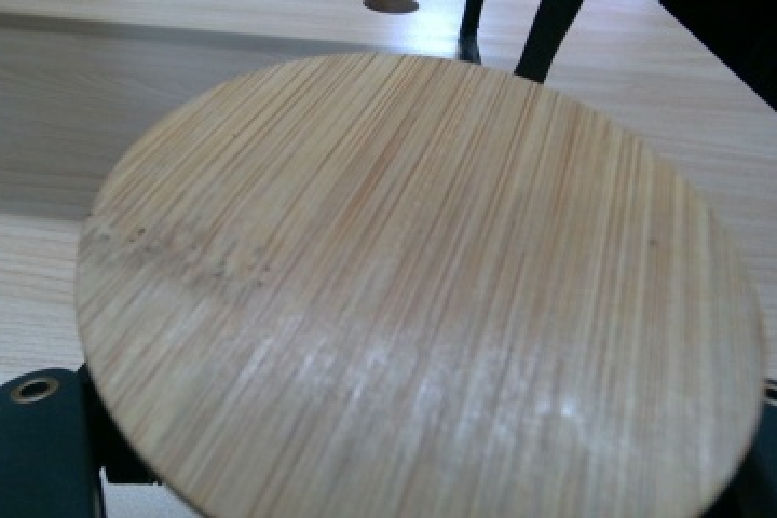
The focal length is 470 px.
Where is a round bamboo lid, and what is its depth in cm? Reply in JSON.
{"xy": [417, 292], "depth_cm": 6.7}
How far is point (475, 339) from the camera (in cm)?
6.3
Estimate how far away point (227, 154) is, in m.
0.083
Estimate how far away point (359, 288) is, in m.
0.067
